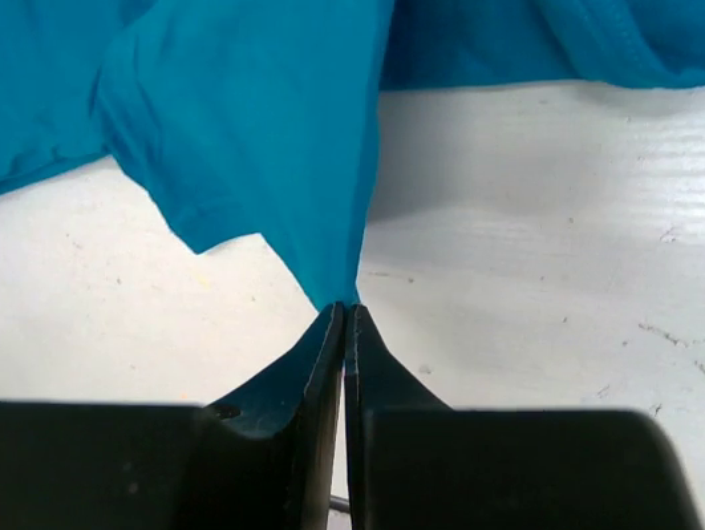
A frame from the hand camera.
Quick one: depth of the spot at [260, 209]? Around 232 mm
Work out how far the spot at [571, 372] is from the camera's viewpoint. Around 220 mm
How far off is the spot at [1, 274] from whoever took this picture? Around 362 mm
